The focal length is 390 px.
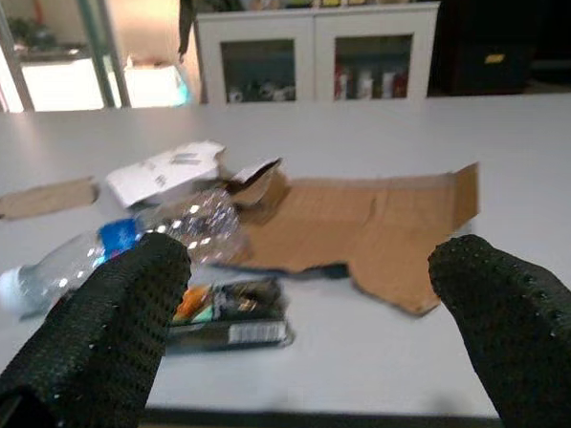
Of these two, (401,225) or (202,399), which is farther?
(401,225)

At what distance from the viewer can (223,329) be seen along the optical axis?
207mm

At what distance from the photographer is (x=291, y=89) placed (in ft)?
3.893

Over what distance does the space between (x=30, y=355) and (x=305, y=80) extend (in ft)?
3.864

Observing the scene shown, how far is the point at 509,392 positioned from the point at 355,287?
17.9cm

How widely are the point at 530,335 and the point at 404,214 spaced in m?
0.255

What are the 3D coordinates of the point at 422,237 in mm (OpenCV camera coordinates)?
(103, 17, 289)

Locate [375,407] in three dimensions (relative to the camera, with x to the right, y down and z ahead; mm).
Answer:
(42, 90, 179)

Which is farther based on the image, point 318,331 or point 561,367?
point 318,331

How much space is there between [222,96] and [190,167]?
34.10 inches

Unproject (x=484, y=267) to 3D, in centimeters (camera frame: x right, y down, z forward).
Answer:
(4.2, 1.1, 8.1)

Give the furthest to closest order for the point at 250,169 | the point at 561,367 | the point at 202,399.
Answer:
the point at 250,169, the point at 202,399, the point at 561,367

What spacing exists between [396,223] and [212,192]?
148 mm

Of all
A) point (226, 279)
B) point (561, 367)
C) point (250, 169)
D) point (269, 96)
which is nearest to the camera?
point (561, 367)

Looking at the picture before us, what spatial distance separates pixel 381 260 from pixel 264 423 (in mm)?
131

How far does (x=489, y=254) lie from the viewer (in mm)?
84

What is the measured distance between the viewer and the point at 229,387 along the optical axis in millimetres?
192

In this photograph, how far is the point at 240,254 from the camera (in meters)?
0.272

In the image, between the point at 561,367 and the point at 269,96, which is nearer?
the point at 561,367

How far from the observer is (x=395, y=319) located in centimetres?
22.5

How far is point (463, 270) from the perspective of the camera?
88mm

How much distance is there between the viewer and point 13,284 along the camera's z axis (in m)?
0.233

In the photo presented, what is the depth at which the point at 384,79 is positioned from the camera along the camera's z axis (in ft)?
3.771
